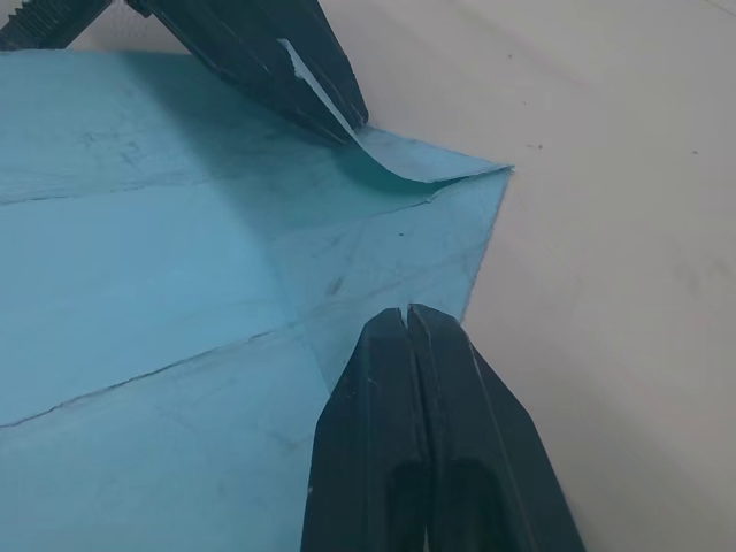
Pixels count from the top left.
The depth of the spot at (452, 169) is 5.2 in.
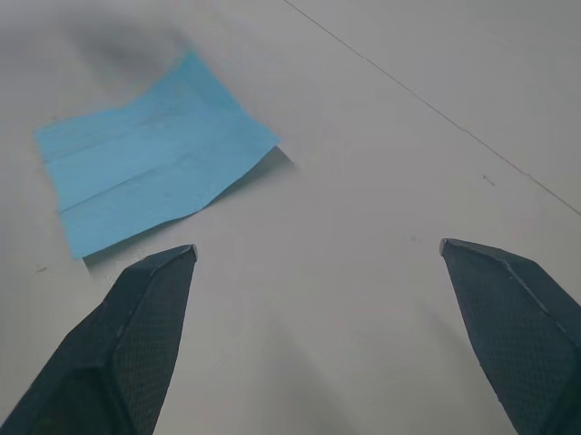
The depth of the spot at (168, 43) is 12.4 in.
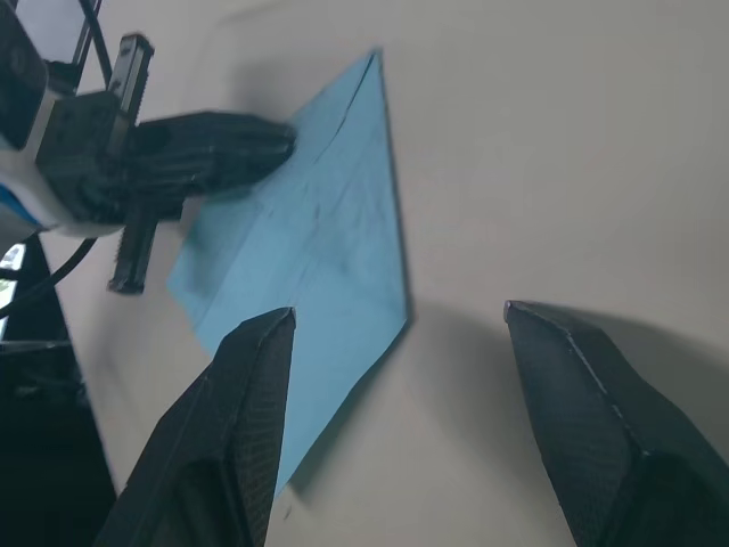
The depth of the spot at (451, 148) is 5.2 in.
